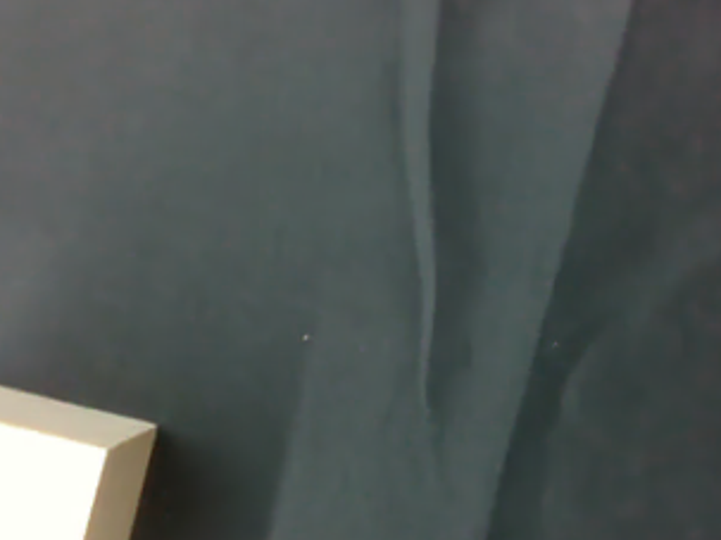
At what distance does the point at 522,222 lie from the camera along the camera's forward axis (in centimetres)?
31.2

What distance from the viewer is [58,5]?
0.32 metres

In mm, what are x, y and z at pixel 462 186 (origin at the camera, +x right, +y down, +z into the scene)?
(30, -24, 313)

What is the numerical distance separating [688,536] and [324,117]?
0.16 m

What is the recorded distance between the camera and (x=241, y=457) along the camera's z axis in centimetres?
31.1

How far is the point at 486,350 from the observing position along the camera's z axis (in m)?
0.31

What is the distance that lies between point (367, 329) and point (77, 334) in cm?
8.5

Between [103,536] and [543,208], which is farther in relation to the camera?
[543,208]

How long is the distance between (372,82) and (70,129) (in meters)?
0.09

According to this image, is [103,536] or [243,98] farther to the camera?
[243,98]

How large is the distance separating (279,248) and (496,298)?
0.07 metres

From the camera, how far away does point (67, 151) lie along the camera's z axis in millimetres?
318

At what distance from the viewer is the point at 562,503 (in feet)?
1.01

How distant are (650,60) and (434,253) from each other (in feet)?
0.28

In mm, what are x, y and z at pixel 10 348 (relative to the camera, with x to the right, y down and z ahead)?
(-102, 23, 314)

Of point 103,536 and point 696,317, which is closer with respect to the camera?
point 103,536

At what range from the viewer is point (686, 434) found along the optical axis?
30.7cm

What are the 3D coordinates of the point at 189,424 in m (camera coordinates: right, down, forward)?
(-0.050, 0.045, 0.312)

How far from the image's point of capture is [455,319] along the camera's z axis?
311mm

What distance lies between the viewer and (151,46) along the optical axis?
31.9cm

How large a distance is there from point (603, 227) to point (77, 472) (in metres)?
0.16
